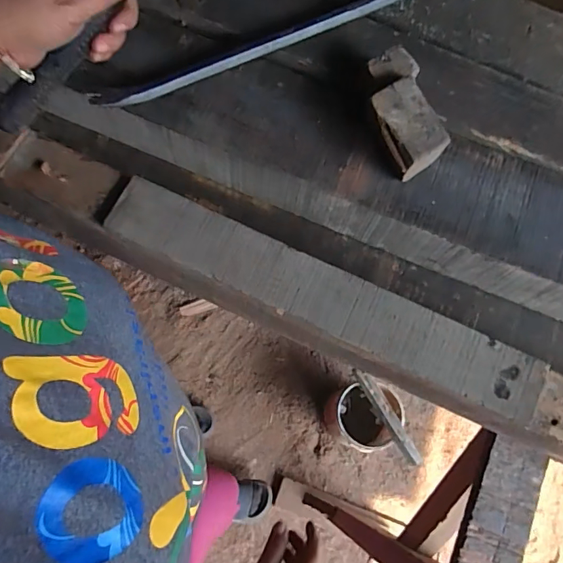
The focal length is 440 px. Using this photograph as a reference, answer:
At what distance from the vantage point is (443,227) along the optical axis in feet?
1.71

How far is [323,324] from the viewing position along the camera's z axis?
49.7cm

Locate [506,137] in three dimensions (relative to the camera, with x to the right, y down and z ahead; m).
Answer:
(0.272, -0.172, 0.571)

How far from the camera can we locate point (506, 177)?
55.3 cm

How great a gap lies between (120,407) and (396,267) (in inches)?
16.30

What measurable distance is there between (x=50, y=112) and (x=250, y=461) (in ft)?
3.20

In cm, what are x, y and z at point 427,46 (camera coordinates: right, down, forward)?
(18.3, -29.6, 60.3)

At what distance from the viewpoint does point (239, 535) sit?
3.761ft

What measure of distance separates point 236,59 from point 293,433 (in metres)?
0.99

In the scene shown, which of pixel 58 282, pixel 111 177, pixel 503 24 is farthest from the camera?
pixel 503 24

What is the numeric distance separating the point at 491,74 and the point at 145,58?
439 mm

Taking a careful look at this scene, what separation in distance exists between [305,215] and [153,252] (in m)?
0.20

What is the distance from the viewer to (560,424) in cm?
49.7

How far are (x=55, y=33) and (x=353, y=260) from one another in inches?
15.53

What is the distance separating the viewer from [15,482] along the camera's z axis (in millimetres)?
193

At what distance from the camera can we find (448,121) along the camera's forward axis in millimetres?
569

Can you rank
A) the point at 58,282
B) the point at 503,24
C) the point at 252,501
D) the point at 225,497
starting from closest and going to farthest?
1. the point at 58,282
2. the point at 503,24
3. the point at 225,497
4. the point at 252,501

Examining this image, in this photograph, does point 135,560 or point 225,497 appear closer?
point 135,560

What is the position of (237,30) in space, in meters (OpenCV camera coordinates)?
(-0.057, -0.309, 0.579)

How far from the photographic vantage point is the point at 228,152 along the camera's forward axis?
21.30 inches

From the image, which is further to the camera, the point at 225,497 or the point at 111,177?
the point at 225,497

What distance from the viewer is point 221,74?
55.1 cm
